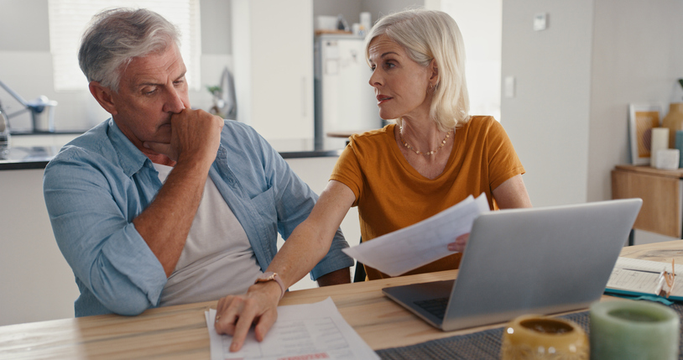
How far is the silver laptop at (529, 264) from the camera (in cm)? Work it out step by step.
Opposite edges: (383, 289), (621, 249)
Actual size across the line of sight ≈ 34.6 cm
Apparent size = √((621 − 383)² + (289 − 249)²) = 241 px
Focal length ≈ 500 px
Depth = focal length × actual size / apparent size = 500 × 34.6 / 241 = 71.8 cm
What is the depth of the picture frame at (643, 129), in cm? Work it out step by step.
Opposite edges: (644, 104), (644, 164)
Actual size across the line of sight ≈ 34.8 cm
Apparent size = 164 − 104 = 60 px
Depth = focal length × actual size / apparent size = 500 × 34.8 / 60 = 290.0 cm
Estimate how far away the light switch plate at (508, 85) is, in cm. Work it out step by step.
Opposite edges: (509, 75), (509, 98)
Actual size across the line of sight ≈ 15.3 cm
Apparent size = 98 − 75 = 23 px
Depth = focal length × actual size / apparent size = 500 × 15.3 / 23 = 332.6 cm
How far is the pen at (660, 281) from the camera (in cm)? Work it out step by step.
Opposite edges: (665, 268), (656, 295)
Actual size across the line of sight ≈ 5.0 cm
Apparent size = √((665 − 656)² + (295 − 268)²) = 28 px
Depth = focal length × actual size / apparent size = 500 × 5.0 / 28 = 89.3 cm
